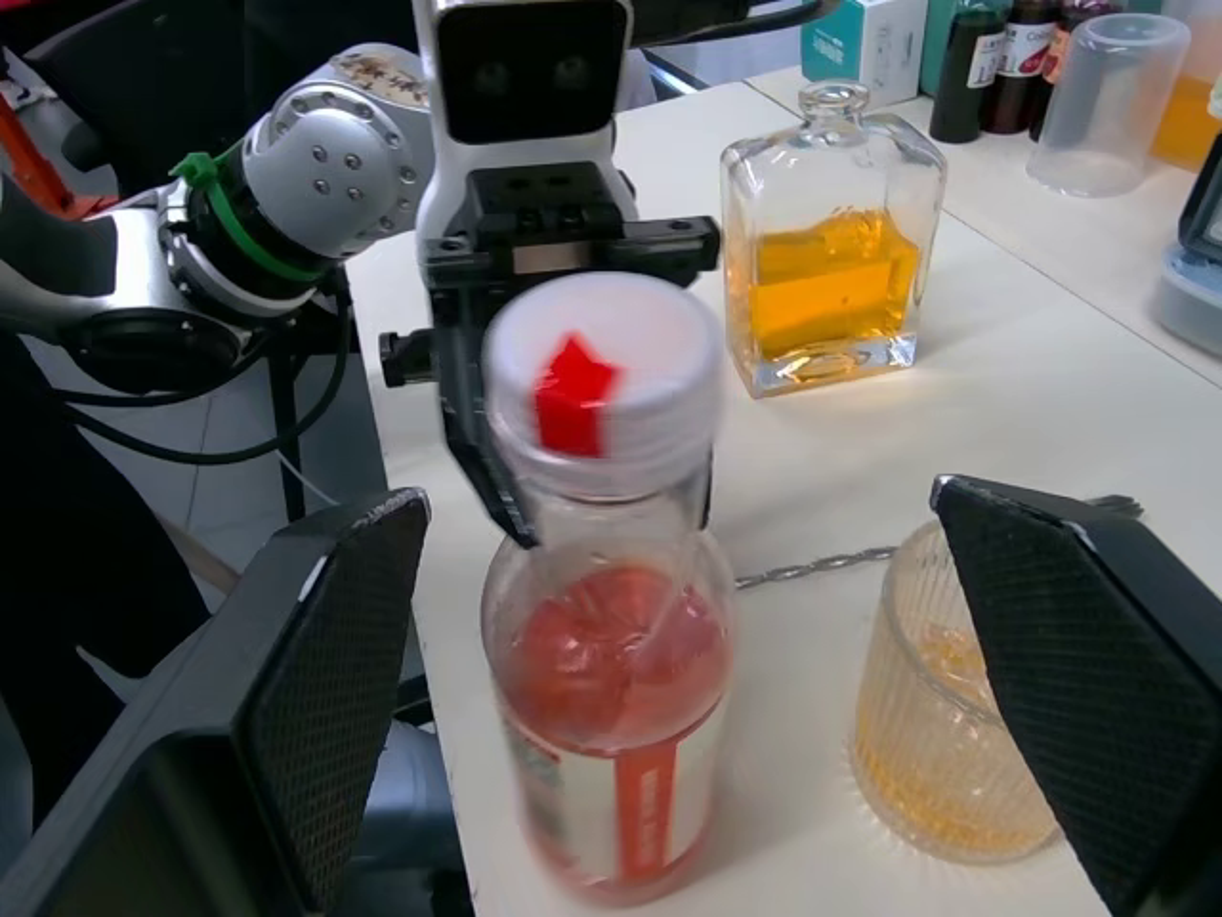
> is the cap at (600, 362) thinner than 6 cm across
yes
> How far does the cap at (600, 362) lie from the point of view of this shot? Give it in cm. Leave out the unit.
10.7
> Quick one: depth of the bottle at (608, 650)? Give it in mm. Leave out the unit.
159
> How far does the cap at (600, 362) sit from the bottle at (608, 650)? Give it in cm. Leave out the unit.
7.5
